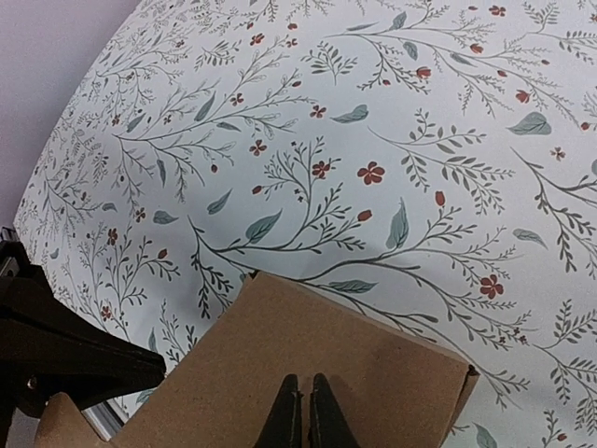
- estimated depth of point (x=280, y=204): 22.4 centimetres
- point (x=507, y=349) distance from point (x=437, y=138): 14.0 centimetres
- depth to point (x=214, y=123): 27.2 centimetres
